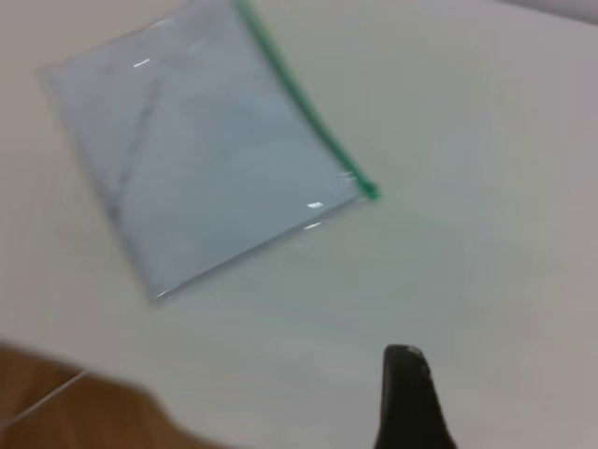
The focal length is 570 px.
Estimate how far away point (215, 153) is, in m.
0.579
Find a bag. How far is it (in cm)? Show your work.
Location: (206, 151)
Edge pixels: (94, 187), (293, 90)
Span in the image = sqrt((293 - 94)**2 + (187 - 90)**2) = 221 px
Real span ~ 23.5 cm
Distance = focal length * real span / span in the image = 570 * 23.5 / 221 = 60.6 cm
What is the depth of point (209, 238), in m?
0.528
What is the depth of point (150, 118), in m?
0.597
